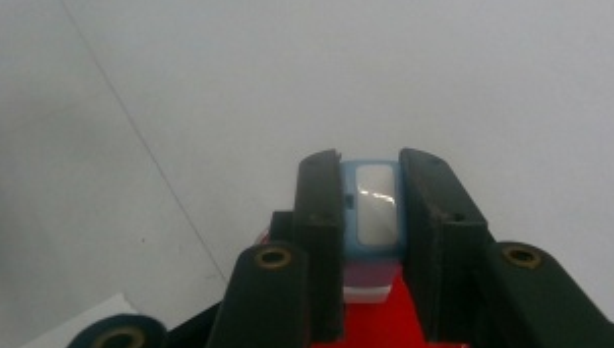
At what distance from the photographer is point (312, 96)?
21.0cm

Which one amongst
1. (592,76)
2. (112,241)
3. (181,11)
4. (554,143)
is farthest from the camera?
(181,11)

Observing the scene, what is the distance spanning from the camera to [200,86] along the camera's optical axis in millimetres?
214

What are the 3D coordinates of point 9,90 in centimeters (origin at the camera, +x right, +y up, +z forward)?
(-14.0, 3.9, 21.4)

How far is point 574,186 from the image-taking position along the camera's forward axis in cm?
18.1

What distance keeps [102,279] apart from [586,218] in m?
0.188

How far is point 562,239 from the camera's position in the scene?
0.551ft

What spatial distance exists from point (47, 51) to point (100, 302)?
0.459 feet

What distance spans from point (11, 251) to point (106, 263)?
1.44 inches

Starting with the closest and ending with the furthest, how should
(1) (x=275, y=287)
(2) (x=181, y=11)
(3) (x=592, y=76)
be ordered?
(1) (x=275, y=287), (3) (x=592, y=76), (2) (x=181, y=11)

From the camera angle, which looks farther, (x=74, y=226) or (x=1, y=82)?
(x=1, y=82)

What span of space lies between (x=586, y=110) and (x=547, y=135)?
2.8 cm

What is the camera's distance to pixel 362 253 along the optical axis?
8.0 cm

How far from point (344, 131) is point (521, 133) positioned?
0.081 m

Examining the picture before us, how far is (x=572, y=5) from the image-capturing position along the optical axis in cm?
24.7

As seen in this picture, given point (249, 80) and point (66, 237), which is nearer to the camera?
point (66, 237)

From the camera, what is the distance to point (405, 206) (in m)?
0.080

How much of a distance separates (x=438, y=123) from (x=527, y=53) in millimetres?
73

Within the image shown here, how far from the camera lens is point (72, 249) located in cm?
17.0

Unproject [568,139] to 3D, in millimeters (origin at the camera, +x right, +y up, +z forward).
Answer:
(119, 16, 194)

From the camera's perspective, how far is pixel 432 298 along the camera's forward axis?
0.243 feet

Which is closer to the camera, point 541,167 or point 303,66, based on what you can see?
point 541,167

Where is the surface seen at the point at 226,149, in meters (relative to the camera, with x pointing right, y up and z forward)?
(-0.035, 0.011, 0.194)
